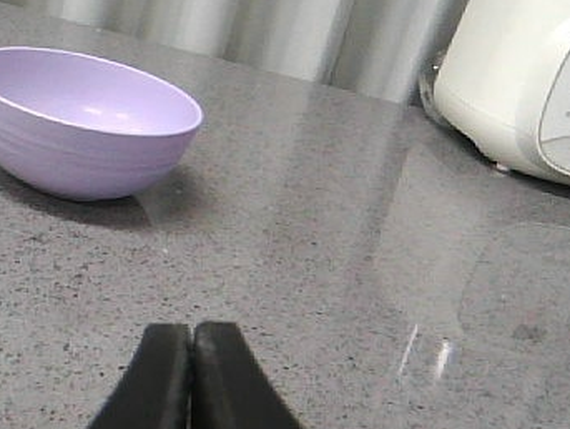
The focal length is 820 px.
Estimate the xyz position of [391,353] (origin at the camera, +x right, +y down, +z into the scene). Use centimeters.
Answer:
(5.1, 6.8, 41.6)

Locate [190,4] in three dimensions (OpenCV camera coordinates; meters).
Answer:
(-0.101, -0.226, 0.876)

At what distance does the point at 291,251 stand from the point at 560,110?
33.7 centimetres

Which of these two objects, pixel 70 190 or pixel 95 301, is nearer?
pixel 95 301

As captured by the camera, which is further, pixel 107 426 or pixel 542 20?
pixel 542 20

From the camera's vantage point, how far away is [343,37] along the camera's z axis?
939 mm

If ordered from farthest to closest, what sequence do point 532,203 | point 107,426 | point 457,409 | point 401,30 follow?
1. point 401,30
2. point 532,203
3. point 457,409
4. point 107,426

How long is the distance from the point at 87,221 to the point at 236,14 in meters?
0.513

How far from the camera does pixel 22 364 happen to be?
31.8cm

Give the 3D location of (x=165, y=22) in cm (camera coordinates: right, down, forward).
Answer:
(-13.0, -21.0, 89.2)

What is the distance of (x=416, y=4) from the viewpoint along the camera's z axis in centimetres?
91.6

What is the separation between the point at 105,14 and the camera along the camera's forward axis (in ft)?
2.861

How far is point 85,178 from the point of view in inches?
16.67

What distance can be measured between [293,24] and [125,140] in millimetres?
533

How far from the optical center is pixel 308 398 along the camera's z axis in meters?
0.360

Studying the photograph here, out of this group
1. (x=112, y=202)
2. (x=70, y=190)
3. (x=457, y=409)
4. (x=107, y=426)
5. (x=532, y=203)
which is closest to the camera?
(x=107, y=426)

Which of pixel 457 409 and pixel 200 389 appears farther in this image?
pixel 457 409

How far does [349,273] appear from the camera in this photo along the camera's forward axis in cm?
48.5

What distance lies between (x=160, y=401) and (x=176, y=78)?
690 mm

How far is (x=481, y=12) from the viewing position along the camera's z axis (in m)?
0.794

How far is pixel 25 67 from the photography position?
0.496m

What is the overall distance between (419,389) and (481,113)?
1.418 feet

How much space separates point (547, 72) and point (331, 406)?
45.0 cm
